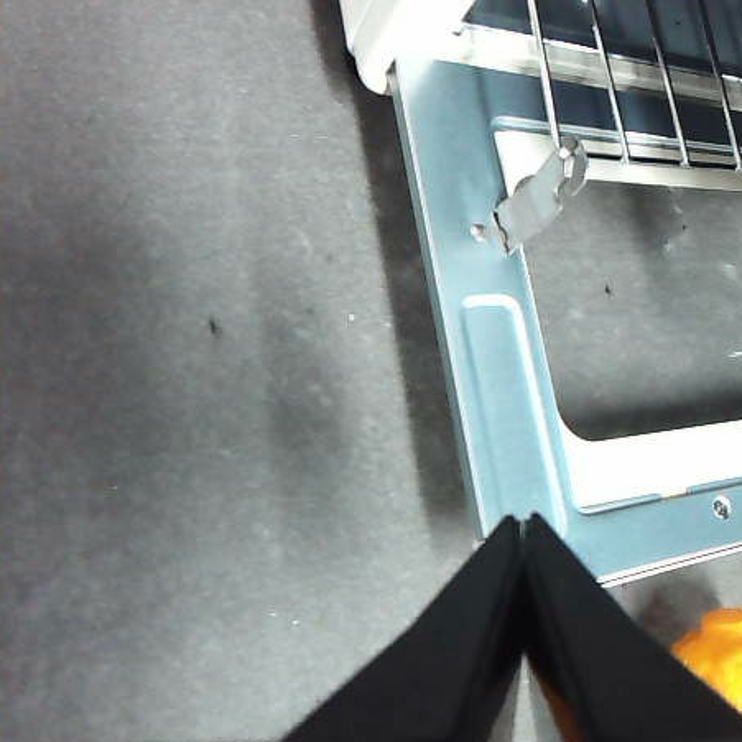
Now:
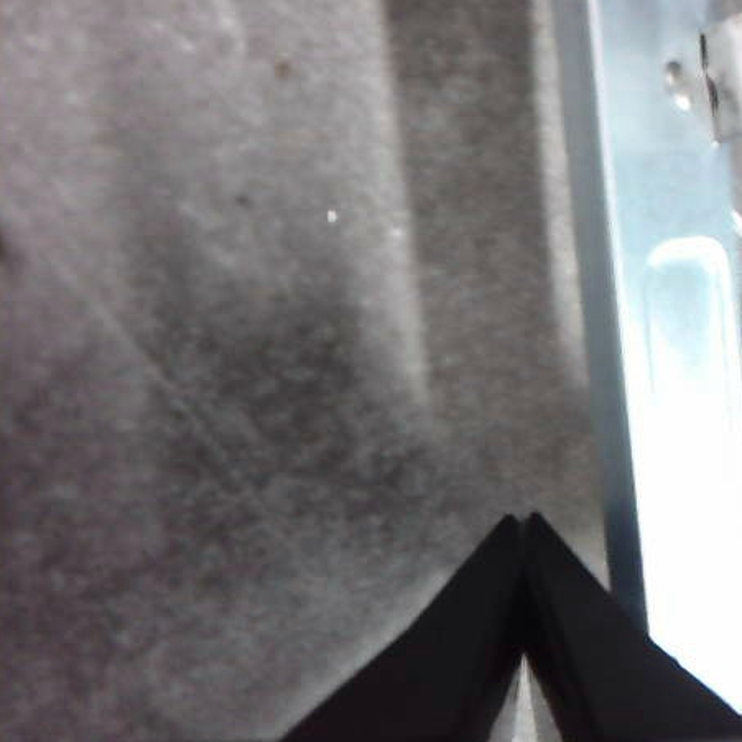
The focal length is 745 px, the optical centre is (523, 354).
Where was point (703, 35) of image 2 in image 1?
[495, 212]
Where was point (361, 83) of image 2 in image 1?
[367, 260]
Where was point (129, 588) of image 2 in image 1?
[255, 466]
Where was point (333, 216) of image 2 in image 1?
[352, 317]
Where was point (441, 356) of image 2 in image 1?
[414, 385]
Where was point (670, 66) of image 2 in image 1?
[476, 226]
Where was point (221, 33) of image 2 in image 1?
[302, 247]
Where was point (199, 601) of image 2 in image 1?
[286, 479]
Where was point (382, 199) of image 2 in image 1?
[379, 310]
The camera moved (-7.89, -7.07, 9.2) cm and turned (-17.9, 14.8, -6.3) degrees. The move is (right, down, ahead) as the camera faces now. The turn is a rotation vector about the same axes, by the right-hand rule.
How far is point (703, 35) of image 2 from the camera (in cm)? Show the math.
Same point in image 1: (495, 212)
Lens distortion: small
With the camera's turn undone = (495, 212) rotated by (17.9, -14.8, 6.3) degrees = (312, -82)
Parallax in x = 312 - 703 = -391 px
Pixels from centre = 312 - 523 = -211 px
Depth = (focal length * move right - pixels from centre * move ahead) / parallax = (745 * (-7.89) - (-211) * 9.2) / (-391) = (-5878.05 - (-1941.2)) / (-391) = -3936.85 / (-391) = 10.1 cm
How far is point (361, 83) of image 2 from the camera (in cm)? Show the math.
Same point in image 1: (367, 260)
Lens distortion: small
With the camera's turn undone = (367, 260) rotated by (17.9, -14.8, 6.3) degrees = (147, -52)
Parallax in x = 147 - 361 = -214 px
Pixels from centre = 147 - 523 = -376 px
Depth = (focal length * move right - pixels from centre * move ahead) / parallax = (745 * (-7.89) - (-376) * 9.2) / (-214) = (-5878.05 - (-3459.2)) / (-214) = -2418.85 / (-214) = 11.3 cm
